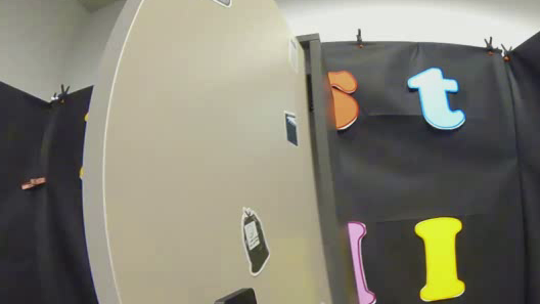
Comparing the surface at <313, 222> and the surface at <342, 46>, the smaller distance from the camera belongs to the surface at <313, 222>.
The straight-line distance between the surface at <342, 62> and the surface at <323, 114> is 67.8 cm.
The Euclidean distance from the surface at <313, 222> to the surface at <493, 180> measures 75.3 cm.
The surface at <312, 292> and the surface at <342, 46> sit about 95.6 cm from each other.
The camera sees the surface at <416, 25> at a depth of 108.8 cm.
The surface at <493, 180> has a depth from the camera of 79.7 cm.
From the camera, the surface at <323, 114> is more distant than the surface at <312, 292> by 12.3 cm.
